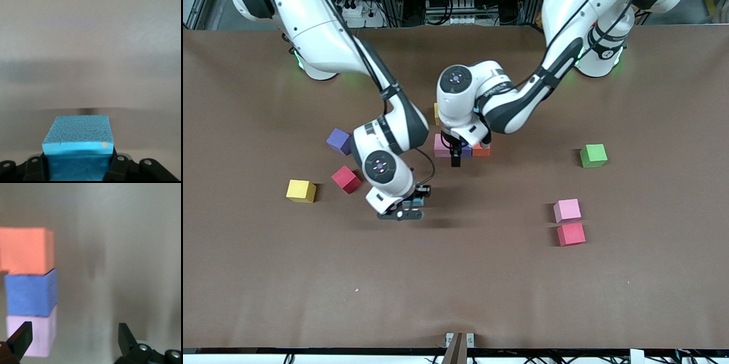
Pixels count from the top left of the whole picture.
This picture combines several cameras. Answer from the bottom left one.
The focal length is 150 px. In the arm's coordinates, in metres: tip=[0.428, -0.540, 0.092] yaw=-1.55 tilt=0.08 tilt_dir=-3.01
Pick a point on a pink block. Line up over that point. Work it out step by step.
Pink block: pixel (40, 334)
Going straight down, the gripper lands at: (78, 300)
Gap right in the image ≈ -0.052 m
Gap up in the image ≈ -0.025 m
Image right, in the arm's axes = (cos(yaw), sin(yaw)) = (cos(-1.55), sin(-1.55)) = (0.021, -1.000)
Image up, in the arm's axes = (-sin(yaw), cos(yaw)) = (1.000, 0.021)
Move = gap right × image right + gap up × image up = -0.052 × (0.021, -1.000) + (-0.025) × (1.000, 0.021) = (-0.026, 0.051) m
Goal = tip + move = (0.428, -0.540) + (-0.026, 0.051) = (0.402, -0.489) m
Distance to move = √((-0.026)² + 0.051²) = 0.057 m
Lined up already (within 0.02 m)? 0.057 ≥ 0.02, so no
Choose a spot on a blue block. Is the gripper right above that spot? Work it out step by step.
Blue block: pixel (30, 292)
Going straight down, the gripper lands at: (78, 300)
Gap right in the image ≈ -0.062 m
Gap up in the image ≈ 0.034 m
Image right, in the arm's axes = (cos(yaw), sin(yaw)) = (cos(-1.55), sin(-1.55)) = (0.021, -1.000)
Image up, in the arm's axes = (-sin(yaw), cos(yaw)) = (1.000, 0.021)
Move = gap right × image right + gap up × image up = -0.062 × (0.021, -1.000) + 0.034 × (1.000, 0.021) = (0.033, 0.063) m
Goal = tip + move = (0.428, -0.540) + (0.033, 0.063) = (0.461, -0.477) m
Distance to move = √(0.033² + 0.063²) = 0.071 m
Lined up (within 0.02 m)? 0.071 ≥ 0.02, so no
